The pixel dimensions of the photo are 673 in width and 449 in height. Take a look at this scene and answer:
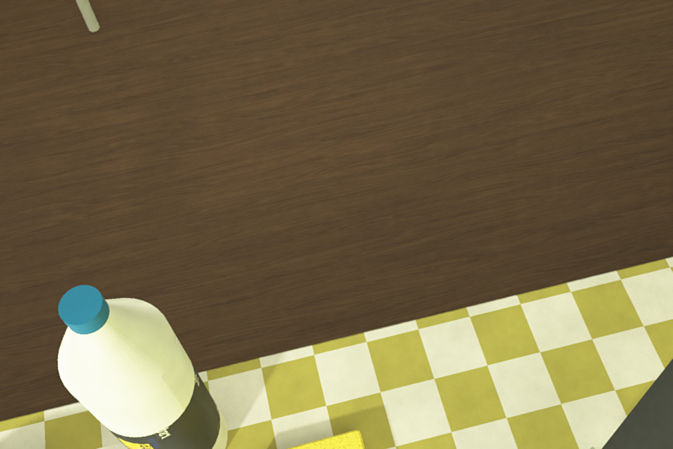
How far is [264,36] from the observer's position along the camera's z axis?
1926 mm

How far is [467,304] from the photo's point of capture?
1.51 m

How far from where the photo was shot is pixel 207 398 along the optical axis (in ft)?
2.30

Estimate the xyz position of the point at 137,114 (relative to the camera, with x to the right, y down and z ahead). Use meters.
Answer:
(-0.469, -0.260, 1.818)

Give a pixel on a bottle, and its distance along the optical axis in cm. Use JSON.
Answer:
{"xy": [135, 374], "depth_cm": 56.1}

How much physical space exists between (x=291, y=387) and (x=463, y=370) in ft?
0.59

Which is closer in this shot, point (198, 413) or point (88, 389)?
point (88, 389)

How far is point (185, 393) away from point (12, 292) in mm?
1095

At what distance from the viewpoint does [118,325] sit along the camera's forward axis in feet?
1.79

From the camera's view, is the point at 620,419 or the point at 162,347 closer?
the point at 162,347

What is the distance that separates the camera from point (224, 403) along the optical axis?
31.71 inches

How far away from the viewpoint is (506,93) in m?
1.78

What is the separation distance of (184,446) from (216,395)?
0.13 m

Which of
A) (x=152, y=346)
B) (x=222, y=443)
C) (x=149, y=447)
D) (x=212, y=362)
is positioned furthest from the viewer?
(x=212, y=362)

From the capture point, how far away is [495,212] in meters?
1.61

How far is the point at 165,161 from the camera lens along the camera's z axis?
1.74 meters

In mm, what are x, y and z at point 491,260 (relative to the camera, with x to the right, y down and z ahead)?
(313, 73, 1556)

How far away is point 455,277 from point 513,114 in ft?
1.46
